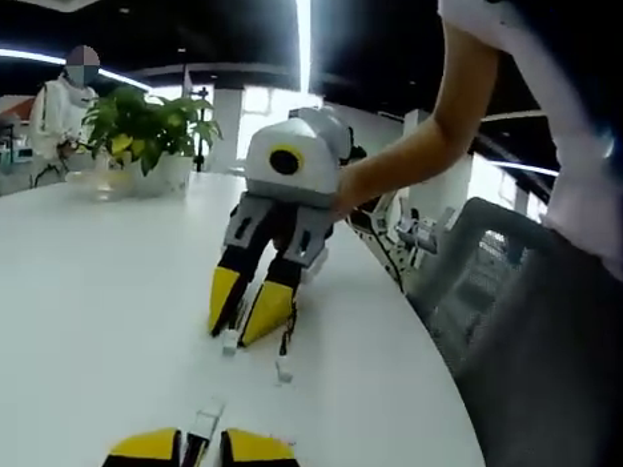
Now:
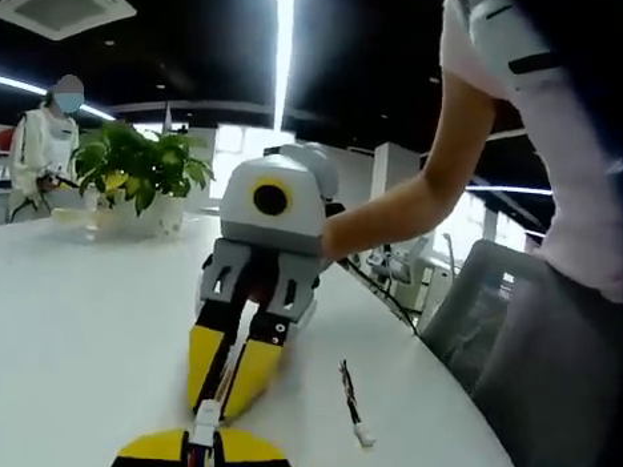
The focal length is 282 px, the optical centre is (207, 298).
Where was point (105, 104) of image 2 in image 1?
[127, 69]
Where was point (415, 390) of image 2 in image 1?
[374, 340]
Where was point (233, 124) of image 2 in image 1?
[259, 86]
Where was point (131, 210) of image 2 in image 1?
[138, 171]
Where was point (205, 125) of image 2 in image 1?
[231, 87]
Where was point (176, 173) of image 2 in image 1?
[181, 134]
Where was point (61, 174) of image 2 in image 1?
[81, 139]
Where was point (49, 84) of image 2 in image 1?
[65, 55]
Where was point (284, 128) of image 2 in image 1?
[311, 90]
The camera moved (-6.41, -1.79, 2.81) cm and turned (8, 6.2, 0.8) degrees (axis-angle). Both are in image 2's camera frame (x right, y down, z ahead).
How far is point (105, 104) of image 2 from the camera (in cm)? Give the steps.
Same point in image 1: (127, 69)
Lens distortion: too large to triangulate
Depth by eye ~ 433.0 cm
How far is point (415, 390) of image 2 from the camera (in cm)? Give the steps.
Same point in image 1: (374, 340)
Lens distortion: too large to triangulate
Depth by eye ~ 19.0 cm
